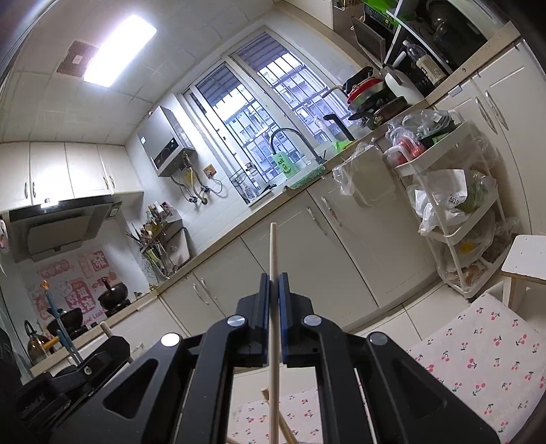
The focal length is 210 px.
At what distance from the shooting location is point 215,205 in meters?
1.57

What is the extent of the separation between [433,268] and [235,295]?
100.0 centimetres

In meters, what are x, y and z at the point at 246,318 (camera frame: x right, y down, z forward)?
(-0.011, 0.037, 0.080)

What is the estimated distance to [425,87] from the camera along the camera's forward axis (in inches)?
26.89

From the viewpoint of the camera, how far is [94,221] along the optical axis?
118.9 centimetres

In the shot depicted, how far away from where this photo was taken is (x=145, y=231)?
162.5cm

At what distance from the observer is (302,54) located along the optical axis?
1.26m

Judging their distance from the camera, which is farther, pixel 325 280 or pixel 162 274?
pixel 162 274

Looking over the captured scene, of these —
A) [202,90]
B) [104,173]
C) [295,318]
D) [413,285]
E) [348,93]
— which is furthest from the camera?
[202,90]

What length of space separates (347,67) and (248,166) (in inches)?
42.28

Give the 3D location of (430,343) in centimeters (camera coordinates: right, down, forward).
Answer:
(22.9, 16.9, 21.1)

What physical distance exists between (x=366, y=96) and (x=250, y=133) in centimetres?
93.3

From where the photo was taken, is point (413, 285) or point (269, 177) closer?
point (413, 285)

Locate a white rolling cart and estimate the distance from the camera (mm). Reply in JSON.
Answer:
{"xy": [454, 205], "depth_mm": 487}

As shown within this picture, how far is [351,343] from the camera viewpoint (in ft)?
0.22

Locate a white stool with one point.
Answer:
(526, 260)

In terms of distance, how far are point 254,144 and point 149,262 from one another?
1.36 metres

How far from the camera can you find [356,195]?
0.74 metres

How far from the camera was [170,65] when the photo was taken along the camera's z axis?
4.016 feet

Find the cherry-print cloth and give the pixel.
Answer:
(478,359)
